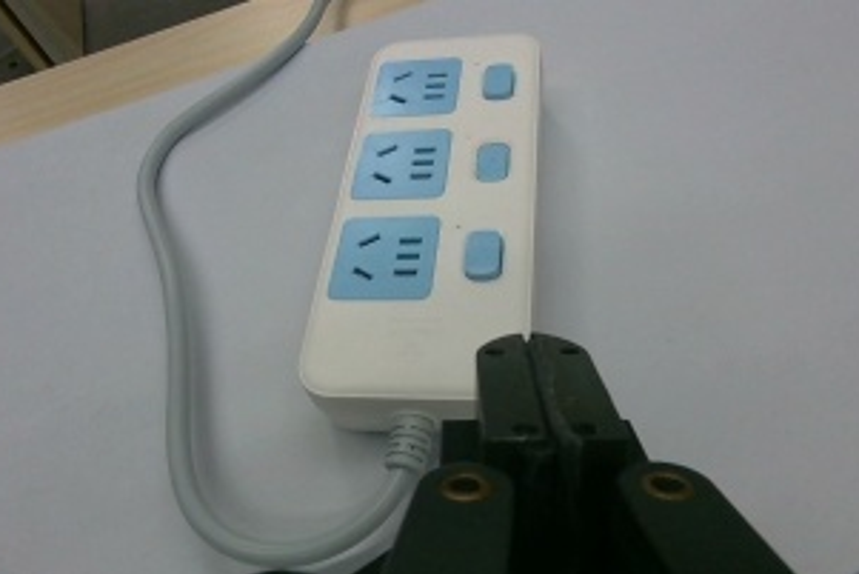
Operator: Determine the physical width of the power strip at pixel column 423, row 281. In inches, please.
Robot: 2.7 inches
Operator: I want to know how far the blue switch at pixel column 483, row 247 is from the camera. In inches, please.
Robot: 7.8 inches
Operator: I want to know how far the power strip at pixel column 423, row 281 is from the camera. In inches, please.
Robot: 7.7 inches
